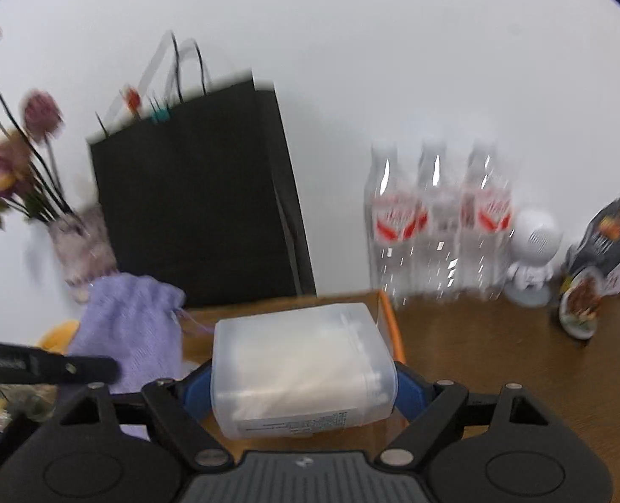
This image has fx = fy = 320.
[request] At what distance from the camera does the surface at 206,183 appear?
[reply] 32.4 centimeters
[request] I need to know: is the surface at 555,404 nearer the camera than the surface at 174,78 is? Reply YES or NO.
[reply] YES
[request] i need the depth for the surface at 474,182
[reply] 36.7 centimeters
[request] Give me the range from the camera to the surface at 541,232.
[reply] 33.4 centimeters
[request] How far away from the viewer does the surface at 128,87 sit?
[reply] 38.8 centimeters
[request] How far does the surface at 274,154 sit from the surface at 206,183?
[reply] 7.9 centimeters
